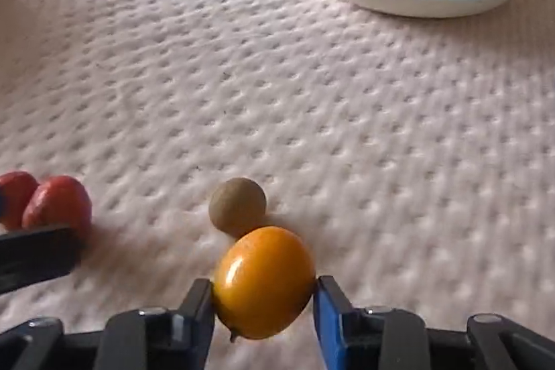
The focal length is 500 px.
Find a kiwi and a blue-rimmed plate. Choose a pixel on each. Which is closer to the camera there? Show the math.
Kiwi: at (238, 204), depth ≈ 21.4 cm
Blue-rimmed plate: at (414, 3), depth ≈ 34.1 cm
Depths: 21.4 < 34.1
Closer to the camera: kiwi
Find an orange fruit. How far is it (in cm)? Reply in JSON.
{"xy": [265, 281], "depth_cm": 13.1}
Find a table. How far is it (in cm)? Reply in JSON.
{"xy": [253, 78], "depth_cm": 31.6}
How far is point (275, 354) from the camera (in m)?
0.18
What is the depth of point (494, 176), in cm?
23.5
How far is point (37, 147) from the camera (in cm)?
28.4
